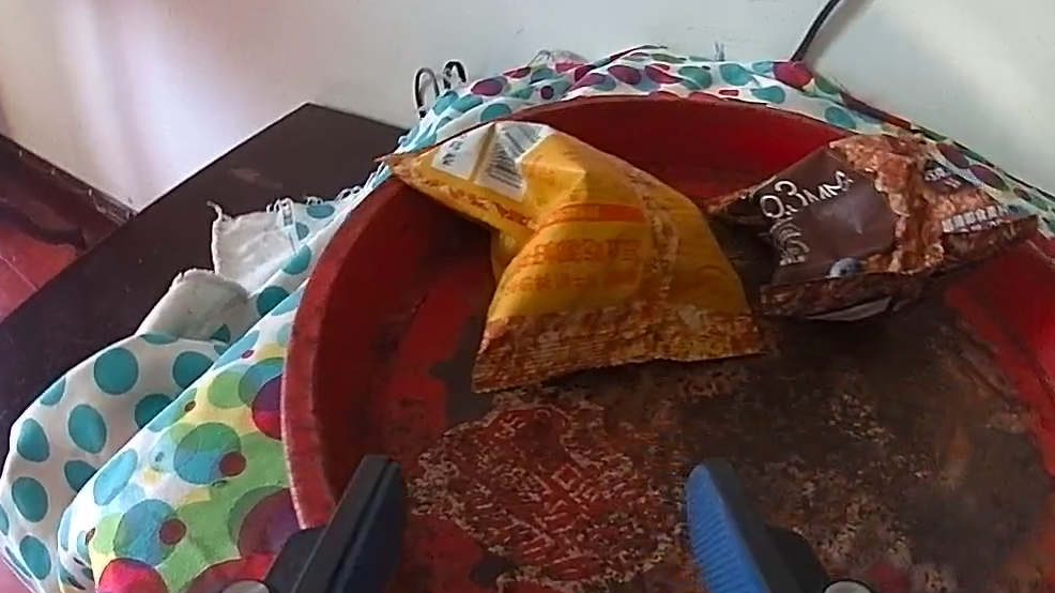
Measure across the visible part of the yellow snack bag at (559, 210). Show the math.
Actual size ≈ 8.8 cm
Edge pixels: (527, 122), (616, 364)
Size in the image = √((616 − 527)² + (364 − 122)²) = 258 px
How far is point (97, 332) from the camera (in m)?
0.408
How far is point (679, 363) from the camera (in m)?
0.234
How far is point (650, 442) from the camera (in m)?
0.207
